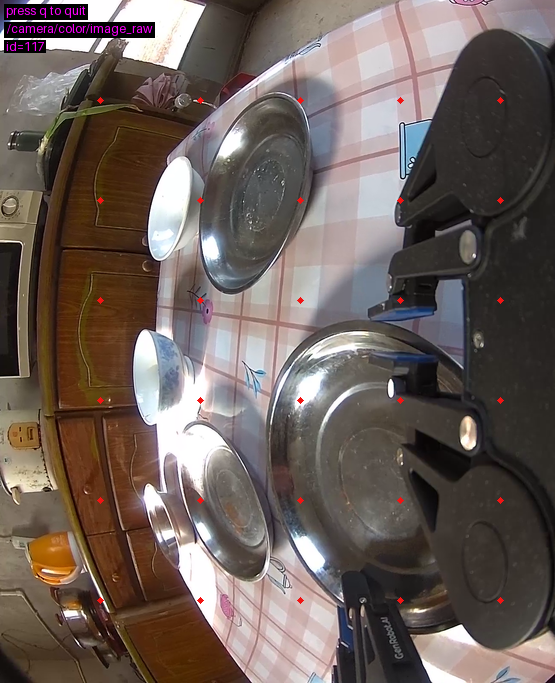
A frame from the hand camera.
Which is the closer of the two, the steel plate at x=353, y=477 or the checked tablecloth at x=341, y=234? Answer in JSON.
{"estimate": "steel plate"}
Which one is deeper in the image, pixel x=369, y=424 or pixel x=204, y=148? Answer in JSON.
{"estimate": "pixel x=204, y=148"}
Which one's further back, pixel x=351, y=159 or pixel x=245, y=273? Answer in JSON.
{"estimate": "pixel x=245, y=273"}
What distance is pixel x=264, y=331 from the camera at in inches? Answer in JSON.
{"estimate_in": 12.0}
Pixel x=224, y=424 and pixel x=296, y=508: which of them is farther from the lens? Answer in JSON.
{"estimate": "pixel x=224, y=424"}
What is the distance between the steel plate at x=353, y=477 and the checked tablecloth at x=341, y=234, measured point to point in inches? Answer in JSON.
{"estimate_in": 6.9}
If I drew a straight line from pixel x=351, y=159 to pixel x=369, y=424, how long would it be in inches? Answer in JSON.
{"estimate_in": 7.7}
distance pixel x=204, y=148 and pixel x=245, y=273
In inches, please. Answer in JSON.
{"estimate_in": 9.9}
